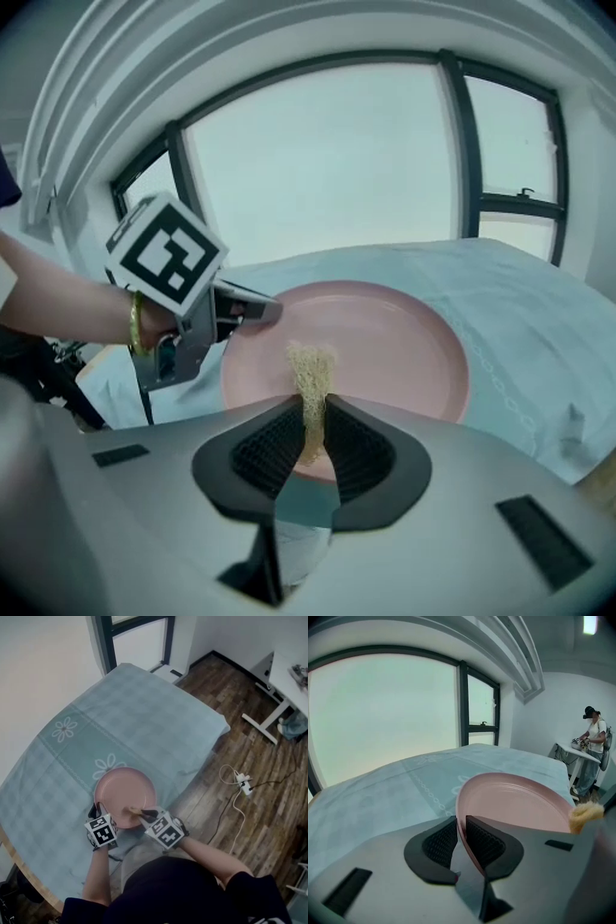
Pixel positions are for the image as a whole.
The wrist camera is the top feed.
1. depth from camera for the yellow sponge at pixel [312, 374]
~11.1 centimeters
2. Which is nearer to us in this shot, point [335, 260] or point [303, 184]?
point [335, 260]
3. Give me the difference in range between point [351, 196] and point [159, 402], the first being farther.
~70.4 centimeters
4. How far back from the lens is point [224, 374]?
~17.8 centimeters
